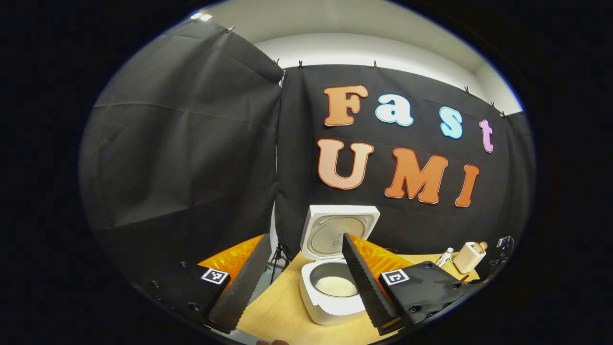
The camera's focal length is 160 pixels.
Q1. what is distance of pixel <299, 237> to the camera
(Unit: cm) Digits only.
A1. 102.0

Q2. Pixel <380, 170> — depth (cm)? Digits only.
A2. 76.0

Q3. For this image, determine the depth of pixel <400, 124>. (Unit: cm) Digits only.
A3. 69.5

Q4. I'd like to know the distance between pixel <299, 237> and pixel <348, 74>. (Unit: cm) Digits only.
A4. 131.3

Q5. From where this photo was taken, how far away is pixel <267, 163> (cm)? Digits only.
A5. 88.3

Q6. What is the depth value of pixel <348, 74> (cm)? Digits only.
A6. 76.2

